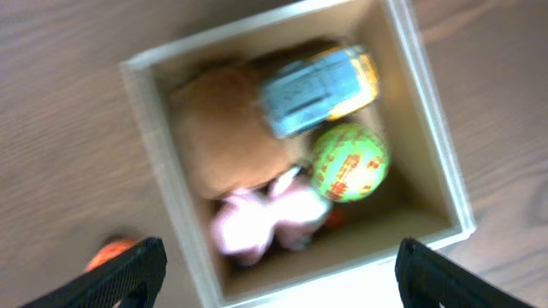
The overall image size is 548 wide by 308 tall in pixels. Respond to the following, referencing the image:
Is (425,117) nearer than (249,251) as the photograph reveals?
Yes

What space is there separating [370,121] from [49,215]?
0.353m

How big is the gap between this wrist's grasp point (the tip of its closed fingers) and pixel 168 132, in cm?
14.1

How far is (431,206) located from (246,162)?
6.11 inches

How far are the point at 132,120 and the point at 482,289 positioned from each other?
310mm

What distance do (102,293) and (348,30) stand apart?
25.8cm

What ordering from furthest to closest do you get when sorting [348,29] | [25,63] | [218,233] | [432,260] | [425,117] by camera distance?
[25,63] → [348,29] → [218,233] → [425,117] → [432,260]

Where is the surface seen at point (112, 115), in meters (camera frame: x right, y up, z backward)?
(-0.172, 0.041, -0.291)

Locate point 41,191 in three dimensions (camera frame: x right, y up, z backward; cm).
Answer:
(-24.9, -3.9, -29.3)

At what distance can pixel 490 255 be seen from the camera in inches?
11.55

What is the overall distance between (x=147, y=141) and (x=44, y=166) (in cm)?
11.4

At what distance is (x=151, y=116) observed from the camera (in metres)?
0.193

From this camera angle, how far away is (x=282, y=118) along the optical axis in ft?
0.743

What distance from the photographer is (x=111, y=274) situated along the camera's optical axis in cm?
7.1

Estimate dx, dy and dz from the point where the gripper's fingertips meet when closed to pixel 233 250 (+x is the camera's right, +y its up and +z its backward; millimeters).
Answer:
(-33, -44, -131)

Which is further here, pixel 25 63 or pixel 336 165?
pixel 25 63

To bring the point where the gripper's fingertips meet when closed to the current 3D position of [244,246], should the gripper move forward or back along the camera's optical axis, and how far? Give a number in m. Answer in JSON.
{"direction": "forward", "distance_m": 0.130}

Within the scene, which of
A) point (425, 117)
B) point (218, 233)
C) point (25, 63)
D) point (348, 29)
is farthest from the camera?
point (25, 63)

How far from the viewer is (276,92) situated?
0.725 feet

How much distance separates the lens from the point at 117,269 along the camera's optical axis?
73 mm

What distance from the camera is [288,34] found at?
0.754ft

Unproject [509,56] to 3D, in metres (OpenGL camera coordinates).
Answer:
(0.246, 0.102, -0.289)

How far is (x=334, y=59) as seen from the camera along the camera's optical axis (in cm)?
22.0

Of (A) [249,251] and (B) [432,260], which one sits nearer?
(B) [432,260]

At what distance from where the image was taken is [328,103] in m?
0.223

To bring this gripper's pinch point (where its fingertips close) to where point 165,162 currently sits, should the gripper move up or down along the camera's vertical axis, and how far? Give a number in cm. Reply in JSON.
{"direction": "up", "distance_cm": 2.8}
